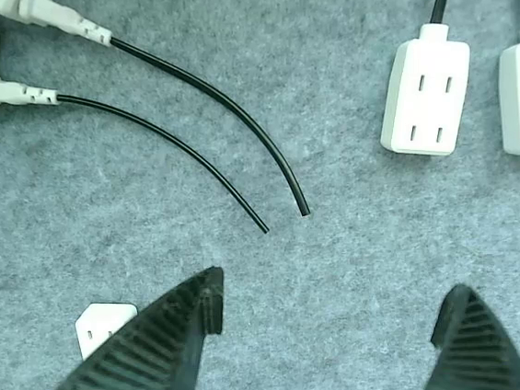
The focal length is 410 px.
<question>Planning a pinch grasp: is the white two-outlet block @ 429,80 narrower than the 0.076 meters finger gap?</question>
<answer>Yes</answer>
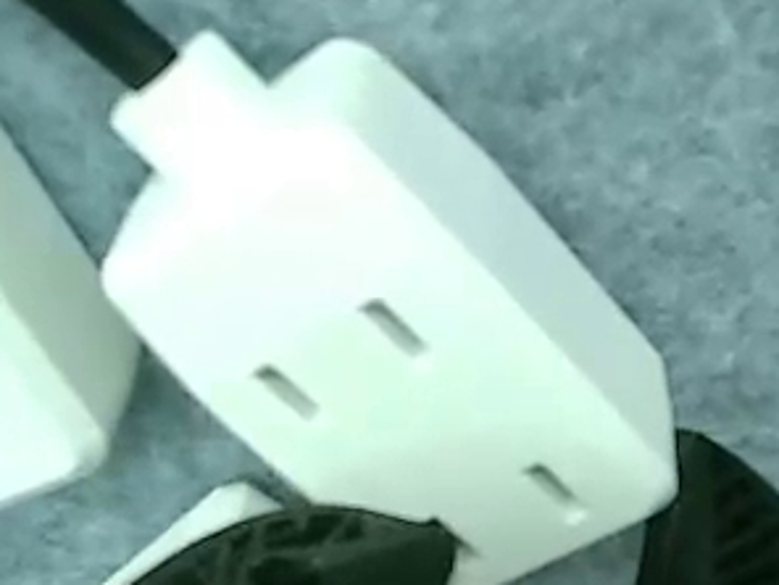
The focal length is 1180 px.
<question>Planning a pinch grasp: is the plug @ 335,270 narrower than the 0.07 meters finger gap?</question>
<answer>Yes</answer>
